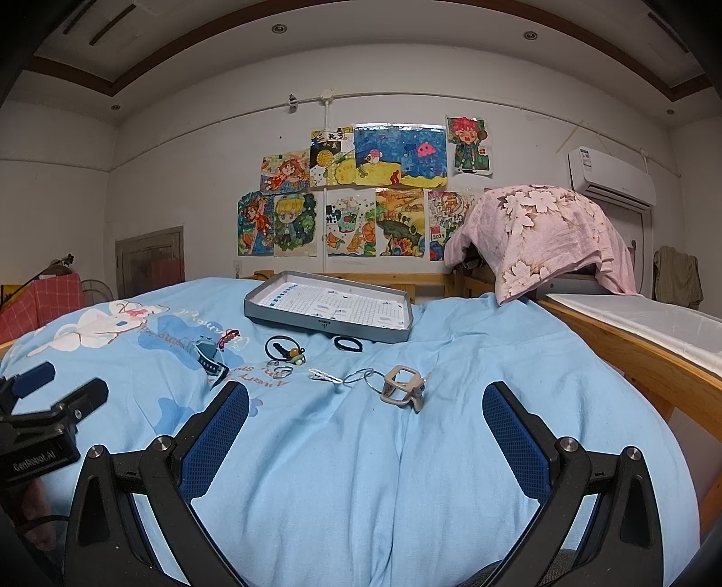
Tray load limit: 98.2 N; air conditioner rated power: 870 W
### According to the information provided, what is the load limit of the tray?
The load limit of the tray is 98.2 N.

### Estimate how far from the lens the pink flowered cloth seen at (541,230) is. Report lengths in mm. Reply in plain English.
About 602 mm.

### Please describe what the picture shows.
The picture shows a bed with a printed sheet on which a shallow tray and several small accessories lie, with black gripper jaws in the foreground and colourful children's drawings on the wall behind.

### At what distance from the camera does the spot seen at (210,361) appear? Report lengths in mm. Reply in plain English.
Roughly 379 mm from the viewpoint.

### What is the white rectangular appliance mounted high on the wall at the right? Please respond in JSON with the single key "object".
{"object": "air conditioner"}

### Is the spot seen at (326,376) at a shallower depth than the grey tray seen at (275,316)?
yes

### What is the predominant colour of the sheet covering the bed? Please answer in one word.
Blue

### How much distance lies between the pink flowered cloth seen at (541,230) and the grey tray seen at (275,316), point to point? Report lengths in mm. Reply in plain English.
Approximately 683 mm.

